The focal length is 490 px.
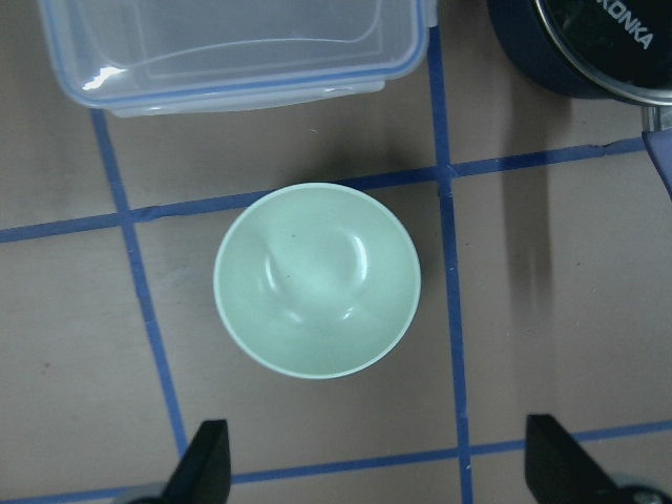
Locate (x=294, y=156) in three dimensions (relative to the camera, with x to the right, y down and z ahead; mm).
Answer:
(-31, -69, 350)

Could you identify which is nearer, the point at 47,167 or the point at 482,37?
the point at 482,37

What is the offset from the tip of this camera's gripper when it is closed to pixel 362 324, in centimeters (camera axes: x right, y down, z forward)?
(0.6, -0.5, 19.9)

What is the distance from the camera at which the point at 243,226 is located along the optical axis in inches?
12.49

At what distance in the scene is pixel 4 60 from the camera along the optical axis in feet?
1.09

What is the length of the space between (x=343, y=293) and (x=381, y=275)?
0.04 m

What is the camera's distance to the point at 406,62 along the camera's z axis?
0.26 meters

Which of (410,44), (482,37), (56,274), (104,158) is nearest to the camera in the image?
(410,44)

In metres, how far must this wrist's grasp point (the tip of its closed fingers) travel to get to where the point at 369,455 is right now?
0.28

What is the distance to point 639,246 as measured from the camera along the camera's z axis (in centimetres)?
36.7

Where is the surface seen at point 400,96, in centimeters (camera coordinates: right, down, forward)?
(4.4, -10.9, 33.8)

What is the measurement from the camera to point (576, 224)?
0.36 m

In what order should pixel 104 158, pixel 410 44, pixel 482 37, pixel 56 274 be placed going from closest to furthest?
pixel 410 44
pixel 482 37
pixel 104 158
pixel 56 274

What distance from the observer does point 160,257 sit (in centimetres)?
37.0

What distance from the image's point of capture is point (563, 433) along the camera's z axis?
13.1cm

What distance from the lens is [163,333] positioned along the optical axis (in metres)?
0.39

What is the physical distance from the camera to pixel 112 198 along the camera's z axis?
1.173ft

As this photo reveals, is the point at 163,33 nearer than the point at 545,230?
Yes

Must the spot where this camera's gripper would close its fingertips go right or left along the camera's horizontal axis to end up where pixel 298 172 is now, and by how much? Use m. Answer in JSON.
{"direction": "left", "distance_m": 0.040}

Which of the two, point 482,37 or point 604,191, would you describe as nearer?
point 482,37

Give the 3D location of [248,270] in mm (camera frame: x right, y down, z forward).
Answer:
(-64, 12, 349)

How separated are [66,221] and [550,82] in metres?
0.35

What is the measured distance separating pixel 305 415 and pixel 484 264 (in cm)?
19.2

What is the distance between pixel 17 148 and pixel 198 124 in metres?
0.13

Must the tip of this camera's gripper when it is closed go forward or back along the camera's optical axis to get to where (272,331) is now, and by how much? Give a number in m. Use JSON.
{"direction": "forward", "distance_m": 0.192}

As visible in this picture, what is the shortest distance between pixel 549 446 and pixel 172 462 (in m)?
0.38

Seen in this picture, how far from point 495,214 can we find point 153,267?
260 millimetres
